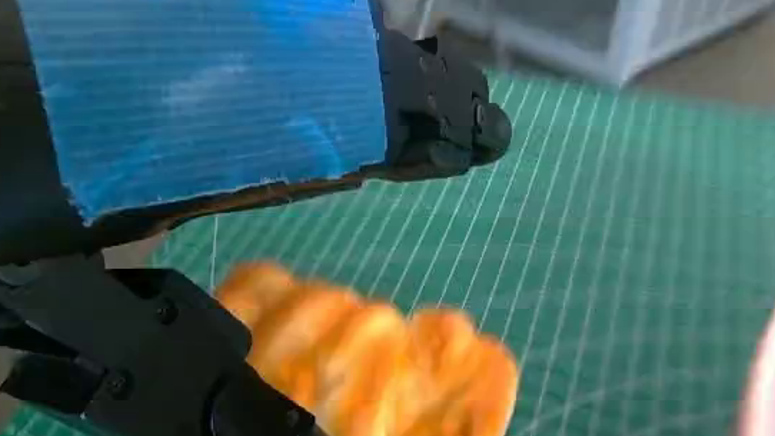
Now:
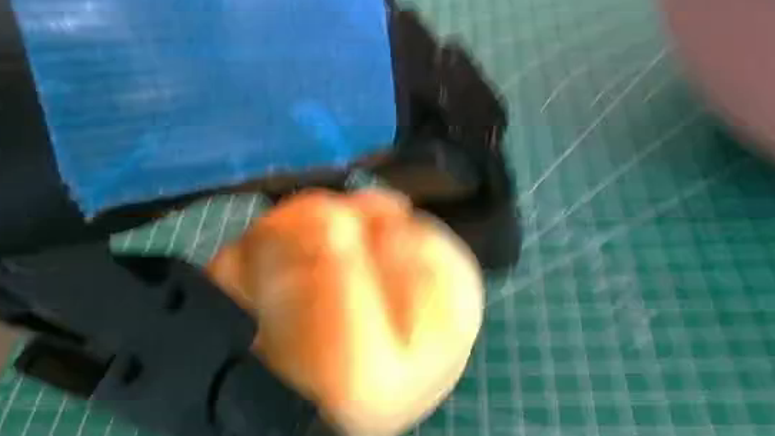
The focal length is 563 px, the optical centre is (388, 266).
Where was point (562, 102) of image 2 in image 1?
out of view
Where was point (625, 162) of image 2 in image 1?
out of view
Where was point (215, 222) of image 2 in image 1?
out of view
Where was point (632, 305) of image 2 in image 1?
out of view
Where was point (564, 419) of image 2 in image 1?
out of view
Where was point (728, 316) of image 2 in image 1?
out of view
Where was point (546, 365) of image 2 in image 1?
out of view
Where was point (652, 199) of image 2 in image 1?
out of view
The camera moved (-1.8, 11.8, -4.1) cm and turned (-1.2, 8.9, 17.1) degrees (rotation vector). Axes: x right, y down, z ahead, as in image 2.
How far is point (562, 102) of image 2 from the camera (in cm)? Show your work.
Same point in image 1: out of view, so can't triangulate
Estimated depth ~ 22.3 cm
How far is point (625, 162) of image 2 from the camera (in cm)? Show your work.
Same point in image 1: out of view, so can't triangulate
Estimated depth ~ 20.1 cm
